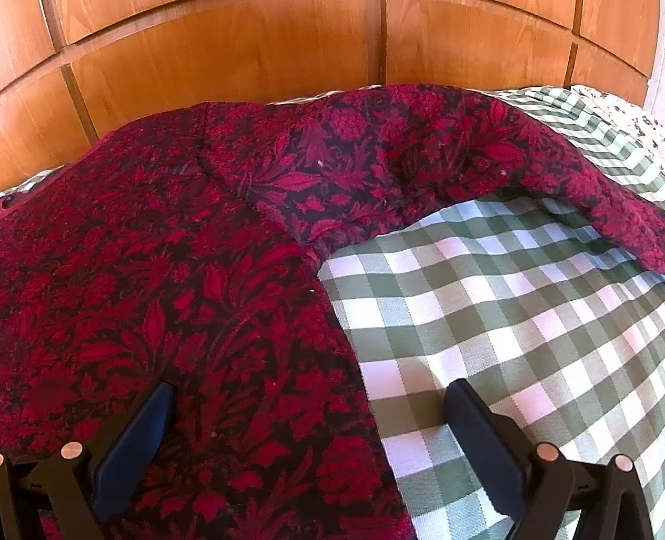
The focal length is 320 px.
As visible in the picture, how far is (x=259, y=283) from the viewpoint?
122 mm

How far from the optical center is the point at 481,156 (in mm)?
132

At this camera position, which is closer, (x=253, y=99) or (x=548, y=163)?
(x=548, y=163)

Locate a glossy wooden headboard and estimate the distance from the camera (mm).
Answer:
[224, 47], 317 mm

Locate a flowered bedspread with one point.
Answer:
[661, 136]

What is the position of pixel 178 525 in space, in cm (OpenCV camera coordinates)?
(-4.3, 7.2, 6.4)

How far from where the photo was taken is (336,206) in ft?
0.505

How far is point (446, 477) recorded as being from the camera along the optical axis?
0.283ft

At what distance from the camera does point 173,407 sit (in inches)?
3.62

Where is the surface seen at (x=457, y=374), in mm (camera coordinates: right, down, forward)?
(48, 38, 112)

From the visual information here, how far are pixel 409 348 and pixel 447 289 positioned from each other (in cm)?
3.7

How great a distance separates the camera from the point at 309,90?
0.400 m

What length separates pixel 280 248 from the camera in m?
0.133

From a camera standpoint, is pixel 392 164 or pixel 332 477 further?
pixel 392 164

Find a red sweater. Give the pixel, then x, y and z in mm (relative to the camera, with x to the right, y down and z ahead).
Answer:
(151, 284), at (-79, 5, 126)

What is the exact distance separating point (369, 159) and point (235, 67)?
31.1 centimetres

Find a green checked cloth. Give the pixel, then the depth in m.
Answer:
(519,321), 0.126 m

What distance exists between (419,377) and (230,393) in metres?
0.067

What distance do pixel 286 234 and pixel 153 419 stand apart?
0.303 ft

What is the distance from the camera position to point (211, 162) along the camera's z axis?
175mm

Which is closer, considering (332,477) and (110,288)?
(332,477)
